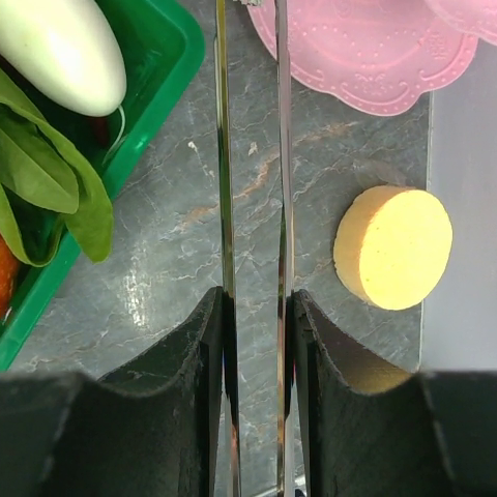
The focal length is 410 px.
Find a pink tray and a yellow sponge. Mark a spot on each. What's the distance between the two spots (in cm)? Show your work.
Pink tray: pixel (375, 54), depth ≈ 33.5 cm
Yellow sponge: pixel (393, 240), depth ≈ 34.3 cm
Offset across the image ≈ 15.6 cm
Depth offset = 34.3 - 33.5 = 0.8 cm
Total distance = √(offset across the image² + depth offset²) = √(15.6² + 0.8²) = 15.6 cm
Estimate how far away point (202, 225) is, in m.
0.310
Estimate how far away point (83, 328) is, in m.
0.287
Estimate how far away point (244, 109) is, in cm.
30.5
